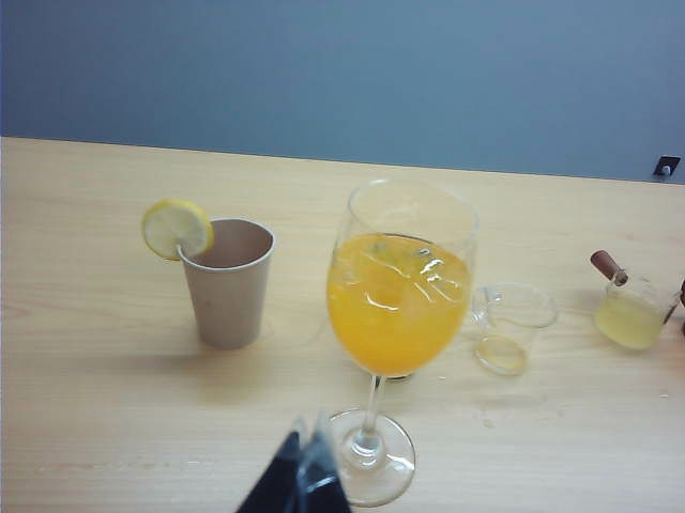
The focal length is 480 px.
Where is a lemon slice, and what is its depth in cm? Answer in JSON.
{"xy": [177, 227], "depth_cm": 37.5}
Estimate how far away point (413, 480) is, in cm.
33.5
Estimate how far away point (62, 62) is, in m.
1.640
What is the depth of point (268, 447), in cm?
34.3
